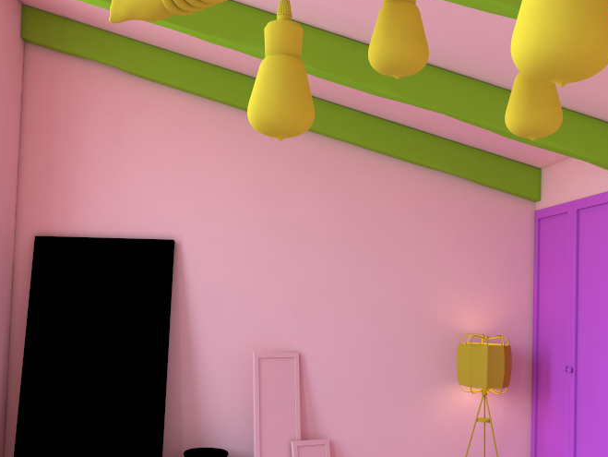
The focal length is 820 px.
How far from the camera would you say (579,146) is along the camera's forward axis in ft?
17.7

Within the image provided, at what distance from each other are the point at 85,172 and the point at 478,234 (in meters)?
3.45

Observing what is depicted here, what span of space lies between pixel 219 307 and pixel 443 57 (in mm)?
3000

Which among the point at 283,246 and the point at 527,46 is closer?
the point at 527,46

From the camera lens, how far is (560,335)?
6.60 meters

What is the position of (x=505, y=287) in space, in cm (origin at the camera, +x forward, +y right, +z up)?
(719, 178, -52)

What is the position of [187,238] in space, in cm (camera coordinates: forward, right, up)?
(702, -99, -9)

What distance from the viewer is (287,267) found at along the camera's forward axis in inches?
278

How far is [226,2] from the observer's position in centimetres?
528

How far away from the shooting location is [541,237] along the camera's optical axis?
7129 mm

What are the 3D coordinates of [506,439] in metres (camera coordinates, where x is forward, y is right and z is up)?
(7.09, 1.77, -1.85)

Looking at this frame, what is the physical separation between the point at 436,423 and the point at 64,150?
13.0 ft

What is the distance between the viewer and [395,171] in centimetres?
719

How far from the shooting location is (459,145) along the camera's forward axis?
23.3ft

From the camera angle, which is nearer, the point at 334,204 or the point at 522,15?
the point at 522,15

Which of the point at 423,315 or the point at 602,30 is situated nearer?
the point at 602,30

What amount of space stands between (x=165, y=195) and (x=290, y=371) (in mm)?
1841

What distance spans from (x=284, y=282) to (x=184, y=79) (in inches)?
75.5

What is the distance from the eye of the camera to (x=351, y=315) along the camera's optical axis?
7.07m

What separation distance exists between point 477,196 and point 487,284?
0.79 meters

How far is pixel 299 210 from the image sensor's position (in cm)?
710
